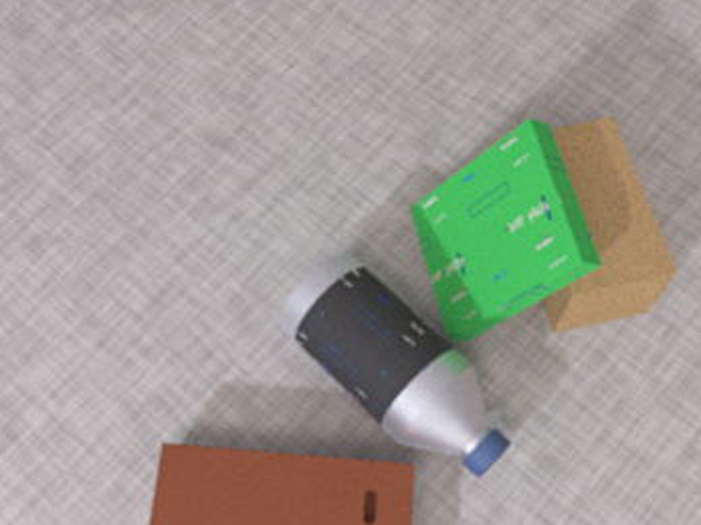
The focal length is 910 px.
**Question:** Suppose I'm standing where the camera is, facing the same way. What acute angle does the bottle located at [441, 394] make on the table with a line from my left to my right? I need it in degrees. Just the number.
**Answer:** 46

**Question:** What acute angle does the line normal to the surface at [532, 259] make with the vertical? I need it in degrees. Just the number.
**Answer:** 49

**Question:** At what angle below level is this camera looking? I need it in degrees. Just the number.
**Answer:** 65

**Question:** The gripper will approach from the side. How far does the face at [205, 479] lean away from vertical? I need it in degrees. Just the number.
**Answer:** 90

